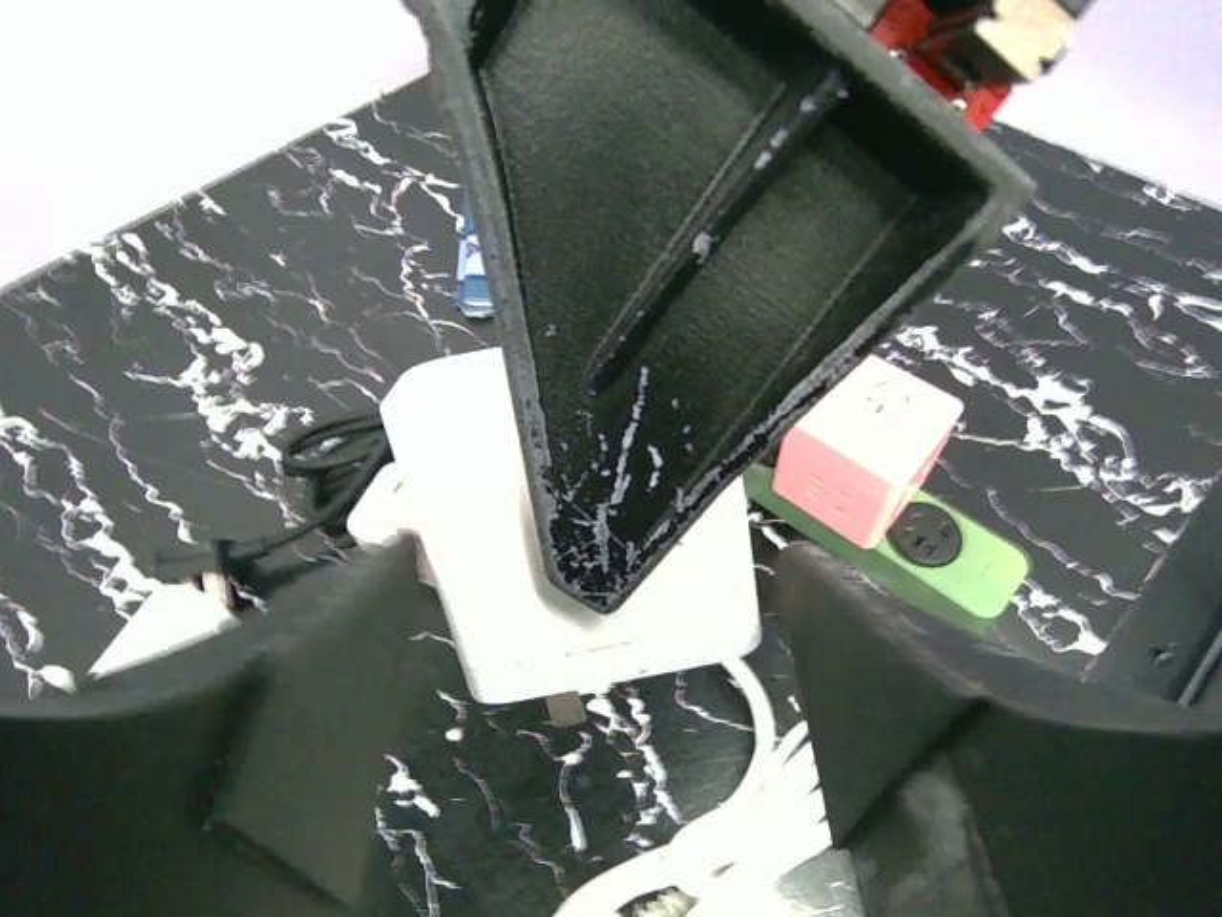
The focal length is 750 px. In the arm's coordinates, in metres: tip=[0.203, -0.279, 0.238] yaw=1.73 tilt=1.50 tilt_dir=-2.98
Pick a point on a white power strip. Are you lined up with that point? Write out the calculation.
White power strip: pixel (527, 640)
Where the gripper would land if lowered vertically: (604, 562)
Error right in the picture ≈ -0.012 m
Error up in the picture ≈ -0.022 m
Picture right, in the arm's axes = (cos(yaw), sin(yaw)) = (cos(1.73), sin(1.73)) = (-0.159, 0.987)
Picture up, in the arm's axes = (-sin(yaw), cos(yaw)) = (-0.987, -0.159)
Move = error right × picture right + error up × picture up = -0.012 × (-0.159, 0.987) + (-0.022) × (-0.987, -0.159) = (0.024, -0.008) m
New position = tip + move = (0.203, -0.279) + (0.024, -0.008) = (0.227, -0.287) m
Length of the move = √(0.024² + (-0.008)²) = 0.025 m
Lined up (within 0.02 m)? 0.025 ≥ 0.02, so no
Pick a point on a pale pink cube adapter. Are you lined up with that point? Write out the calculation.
Pale pink cube adapter: pixel (854, 459)
Where the gripper would land if lowered vertically: (604, 562)
Error right in the picture ≈ 0.100 m
Error up in the picture ≈ 0.123 m
Picture right, in the arm's axes = (cos(yaw), sin(yaw)) = (cos(1.73), sin(1.73)) = (-0.159, 0.987)
Picture up, in the arm's axes = (-sin(yaw), cos(yaw)) = (-0.987, -0.159)
Move = error right × picture right + error up × picture up = 0.100 × (-0.159, 0.987) + 0.123 × (-0.987, -0.159) = (-0.137, 0.079) m
New position = tip + move = (0.203, -0.279) + (-0.137, 0.079) = (0.066, -0.200) m
Length of the move = √((-0.137)² + 0.079²) = 0.158 m
Lined up (within 0.02 m)? 0.158 ≥ 0.02, so no
